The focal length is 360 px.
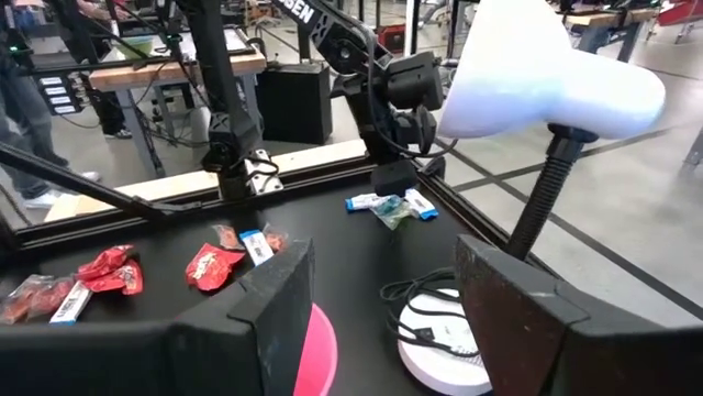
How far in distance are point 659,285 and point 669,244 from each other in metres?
0.365

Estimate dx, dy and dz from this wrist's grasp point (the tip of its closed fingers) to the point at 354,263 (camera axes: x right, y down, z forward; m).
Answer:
(-0.004, 0.083, 0.430)

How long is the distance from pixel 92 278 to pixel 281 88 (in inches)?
91.51

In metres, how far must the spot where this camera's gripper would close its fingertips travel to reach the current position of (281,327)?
0.043

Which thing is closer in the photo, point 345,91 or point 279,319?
point 279,319

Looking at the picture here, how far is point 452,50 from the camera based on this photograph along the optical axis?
13.830ft

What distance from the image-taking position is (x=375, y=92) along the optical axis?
1.603ft

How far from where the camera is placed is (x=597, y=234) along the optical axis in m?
1.864

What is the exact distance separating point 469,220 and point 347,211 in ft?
0.700

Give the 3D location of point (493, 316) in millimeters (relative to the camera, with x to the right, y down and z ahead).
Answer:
(33, 28, 83)

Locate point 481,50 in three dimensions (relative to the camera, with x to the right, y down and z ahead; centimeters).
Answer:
(8.9, -9.9, 24.0)

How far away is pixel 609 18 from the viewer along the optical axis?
8.794 feet

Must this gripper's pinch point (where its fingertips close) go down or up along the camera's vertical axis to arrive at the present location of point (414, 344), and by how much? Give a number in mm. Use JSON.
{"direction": "down", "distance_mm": 144}

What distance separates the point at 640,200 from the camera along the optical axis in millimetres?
2112

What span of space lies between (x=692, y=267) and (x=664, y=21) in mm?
4194

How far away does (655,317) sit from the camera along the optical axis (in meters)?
1.427

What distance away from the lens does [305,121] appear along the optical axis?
273.3 centimetres

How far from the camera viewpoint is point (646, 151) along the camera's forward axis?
2.631 m

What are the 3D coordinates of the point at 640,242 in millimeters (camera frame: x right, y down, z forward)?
(1480, 237, 1797)

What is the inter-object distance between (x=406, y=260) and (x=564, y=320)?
0.488m

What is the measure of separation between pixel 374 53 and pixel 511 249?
0.287 m

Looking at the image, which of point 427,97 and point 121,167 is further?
point 121,167

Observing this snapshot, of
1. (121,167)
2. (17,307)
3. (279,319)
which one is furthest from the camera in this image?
(121,167)

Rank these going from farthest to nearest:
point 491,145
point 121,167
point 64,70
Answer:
point 491,145, point 121,167, point 64,70

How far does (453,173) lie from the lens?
2446mm

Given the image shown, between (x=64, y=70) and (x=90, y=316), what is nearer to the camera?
(x=90, y=316)

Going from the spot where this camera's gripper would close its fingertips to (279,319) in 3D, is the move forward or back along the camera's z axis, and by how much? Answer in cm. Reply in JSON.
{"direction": "back", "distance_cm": 3.5}
